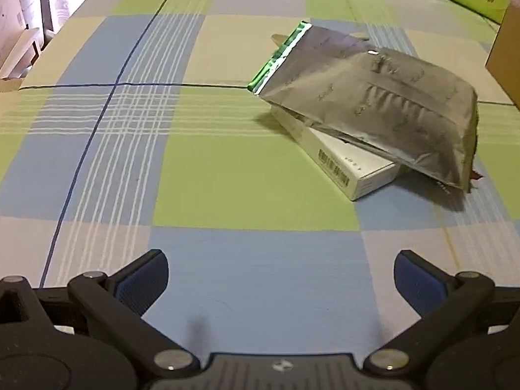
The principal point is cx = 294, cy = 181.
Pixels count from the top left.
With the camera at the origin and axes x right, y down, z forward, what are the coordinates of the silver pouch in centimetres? [7.4, -4.9, 26.5]
